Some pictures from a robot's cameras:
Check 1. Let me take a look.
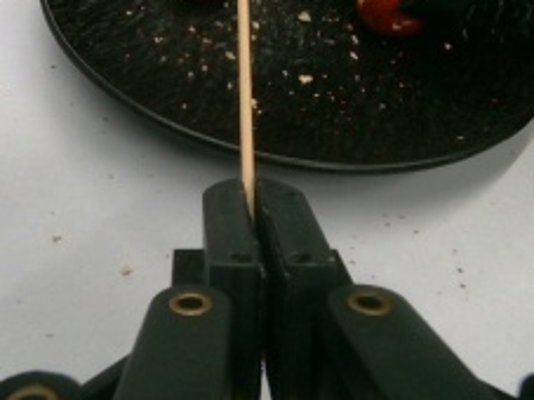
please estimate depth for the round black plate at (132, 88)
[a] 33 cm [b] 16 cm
[b] 16 cm

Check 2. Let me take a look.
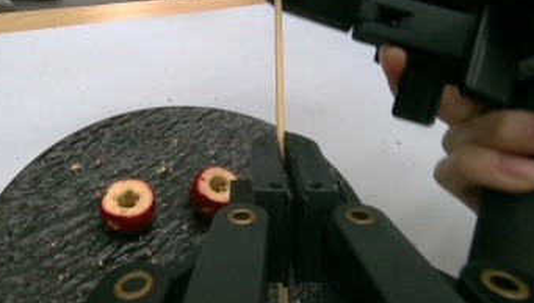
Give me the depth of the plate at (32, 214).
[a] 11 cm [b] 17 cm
[b] 17 cm

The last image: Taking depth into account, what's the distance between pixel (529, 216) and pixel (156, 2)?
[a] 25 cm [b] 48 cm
[b] 48 cm

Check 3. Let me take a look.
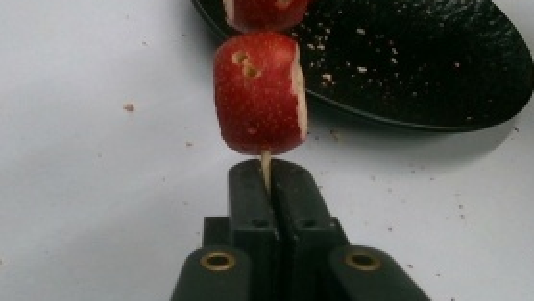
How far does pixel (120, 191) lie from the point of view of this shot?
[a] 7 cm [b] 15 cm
[b] 15 cm

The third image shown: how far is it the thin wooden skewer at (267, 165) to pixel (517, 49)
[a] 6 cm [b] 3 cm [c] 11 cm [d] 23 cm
[d] 23 cm

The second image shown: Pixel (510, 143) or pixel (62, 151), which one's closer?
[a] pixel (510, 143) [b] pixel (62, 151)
[a] pixel (510, 143)

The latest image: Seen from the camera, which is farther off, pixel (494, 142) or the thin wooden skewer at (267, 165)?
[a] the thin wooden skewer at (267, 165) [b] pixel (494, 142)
[b] pixel (494, 142)

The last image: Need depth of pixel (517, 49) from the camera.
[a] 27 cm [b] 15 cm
[a] 27 cm

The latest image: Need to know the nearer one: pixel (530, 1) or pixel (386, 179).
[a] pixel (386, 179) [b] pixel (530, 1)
[a] pixel (386, 179)

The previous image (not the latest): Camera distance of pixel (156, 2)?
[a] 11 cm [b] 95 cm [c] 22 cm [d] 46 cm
[d] 46 cm

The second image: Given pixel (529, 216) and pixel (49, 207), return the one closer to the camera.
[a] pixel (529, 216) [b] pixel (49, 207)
[a] pixel (529, 216)

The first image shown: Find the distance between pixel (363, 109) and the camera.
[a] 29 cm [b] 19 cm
[b] 19 cm

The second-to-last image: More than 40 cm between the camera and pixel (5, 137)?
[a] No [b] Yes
[a] No

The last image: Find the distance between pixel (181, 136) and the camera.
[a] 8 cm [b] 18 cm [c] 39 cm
[b] 18 cm

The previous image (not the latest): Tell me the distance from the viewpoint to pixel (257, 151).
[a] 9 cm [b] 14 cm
[a] 9 cm

